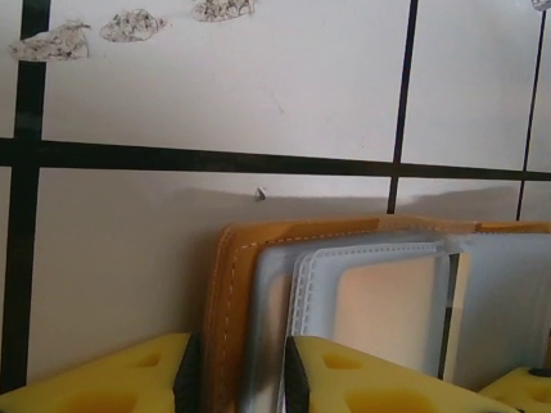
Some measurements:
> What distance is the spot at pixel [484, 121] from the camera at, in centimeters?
18.0 centimeters.
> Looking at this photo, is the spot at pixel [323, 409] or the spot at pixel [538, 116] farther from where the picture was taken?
The spot at pixel [538, 116].
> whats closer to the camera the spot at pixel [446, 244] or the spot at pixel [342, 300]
The spot at pixel [342, 300].
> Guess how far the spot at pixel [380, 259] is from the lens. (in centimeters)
12.1 centimeters.
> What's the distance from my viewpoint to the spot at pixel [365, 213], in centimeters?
13.5 centimeters.
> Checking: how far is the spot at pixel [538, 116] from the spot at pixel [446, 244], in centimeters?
11.0 centimeters.
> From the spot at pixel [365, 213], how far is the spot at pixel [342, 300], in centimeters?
3.0 centimeters.
